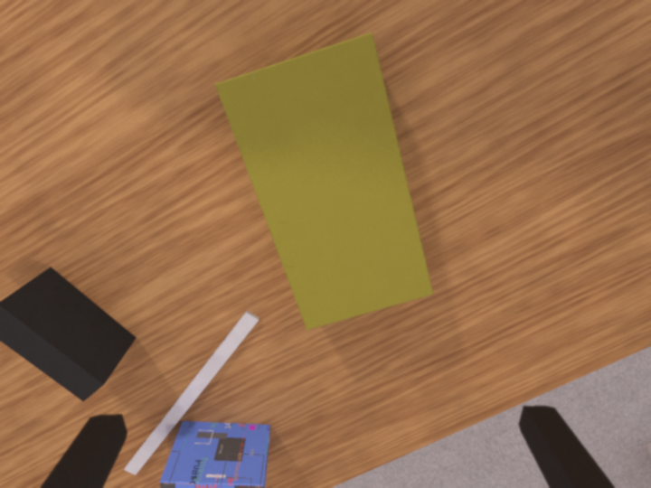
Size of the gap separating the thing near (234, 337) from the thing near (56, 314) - 6.4 cm
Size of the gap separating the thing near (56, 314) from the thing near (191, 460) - 9.4 cm
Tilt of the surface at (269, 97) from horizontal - 0 degrees
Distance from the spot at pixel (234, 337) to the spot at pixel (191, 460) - 11.3 cm
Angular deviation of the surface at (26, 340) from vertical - 90 degrees
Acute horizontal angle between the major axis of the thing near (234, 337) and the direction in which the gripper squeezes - 52 degrees
